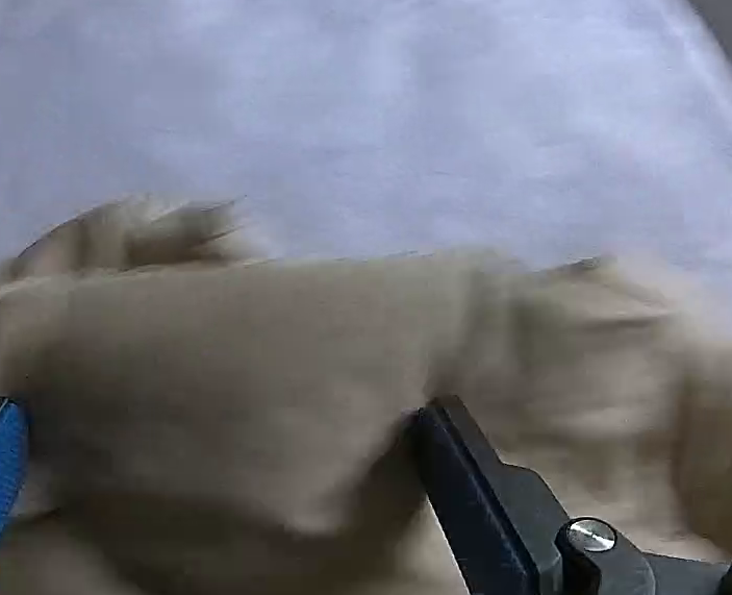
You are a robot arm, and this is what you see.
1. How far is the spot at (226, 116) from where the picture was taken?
About 30.0 centimeters.
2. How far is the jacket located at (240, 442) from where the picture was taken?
About 11.9 centimeters.
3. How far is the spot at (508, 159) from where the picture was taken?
About 37.0 centimeters.
